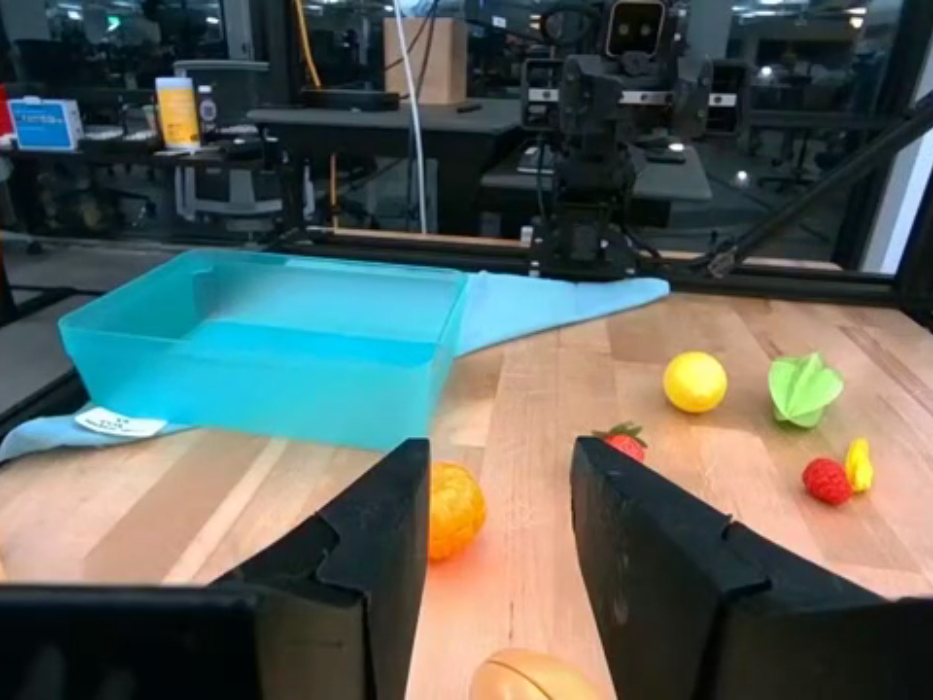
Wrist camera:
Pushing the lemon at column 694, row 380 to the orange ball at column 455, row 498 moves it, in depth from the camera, closer
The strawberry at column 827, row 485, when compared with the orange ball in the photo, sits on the right.
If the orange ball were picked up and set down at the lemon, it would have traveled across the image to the right.
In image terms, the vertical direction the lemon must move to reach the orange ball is down.
